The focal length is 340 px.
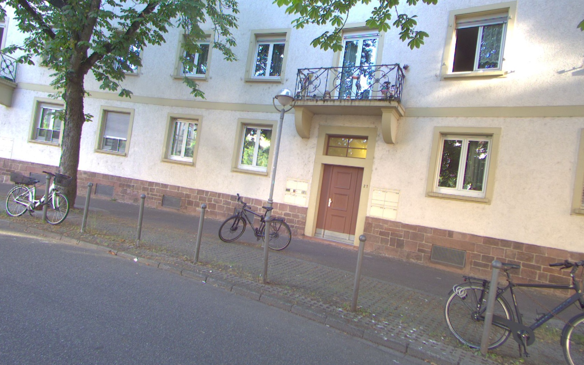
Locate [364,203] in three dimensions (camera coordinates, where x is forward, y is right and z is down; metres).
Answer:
(9.81, 2.08, 0.57)

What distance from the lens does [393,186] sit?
9459 mm

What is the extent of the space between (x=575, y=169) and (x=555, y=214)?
3.31ft

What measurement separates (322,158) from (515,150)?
496cm

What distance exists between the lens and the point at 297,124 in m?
10.2

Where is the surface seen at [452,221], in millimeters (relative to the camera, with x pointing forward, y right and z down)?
(8590, 4043, 938)

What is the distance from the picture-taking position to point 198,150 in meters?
12.3

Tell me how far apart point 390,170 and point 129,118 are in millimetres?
10107

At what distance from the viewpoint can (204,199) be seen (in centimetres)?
1200

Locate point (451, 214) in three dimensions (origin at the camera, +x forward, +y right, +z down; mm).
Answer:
(8630, 4021, 789)

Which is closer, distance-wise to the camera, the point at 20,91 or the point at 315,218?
the point at 315,218

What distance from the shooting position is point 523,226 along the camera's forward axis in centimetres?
778

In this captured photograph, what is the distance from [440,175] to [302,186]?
399 centimetres

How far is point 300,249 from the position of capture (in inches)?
342

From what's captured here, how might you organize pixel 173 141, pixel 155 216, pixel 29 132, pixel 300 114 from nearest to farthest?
pixel 300 114 → pixel 155 216 → pixel 173 141 → pixel 29 132

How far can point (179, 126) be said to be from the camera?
13295 mm

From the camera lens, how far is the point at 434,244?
869 centimetres

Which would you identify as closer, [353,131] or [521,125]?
[521,125]

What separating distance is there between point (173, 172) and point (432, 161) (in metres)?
8.79

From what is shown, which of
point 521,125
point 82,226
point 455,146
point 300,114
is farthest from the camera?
point 455,146

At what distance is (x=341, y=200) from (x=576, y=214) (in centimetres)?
554

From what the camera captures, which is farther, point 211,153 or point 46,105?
point 46,105

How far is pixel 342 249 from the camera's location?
9.65 m
